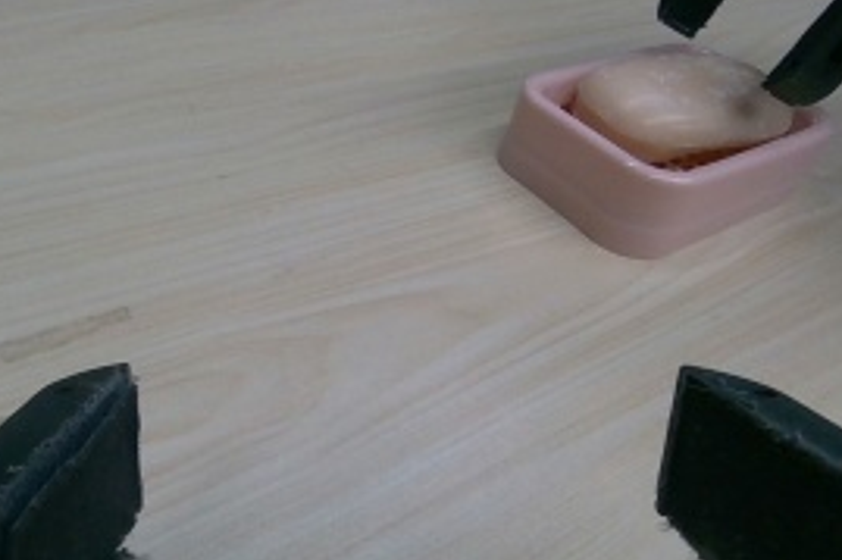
**Question:** In a left-right mirrored copy of this photo, which side shows the beige oval soap bar, left or right?
**Answer:** Left.

**Question:** Hit the pink soap dish at (643, 208) from its left side, as seen in the image: would it move toward the picture's middle?
**Answer:** No.

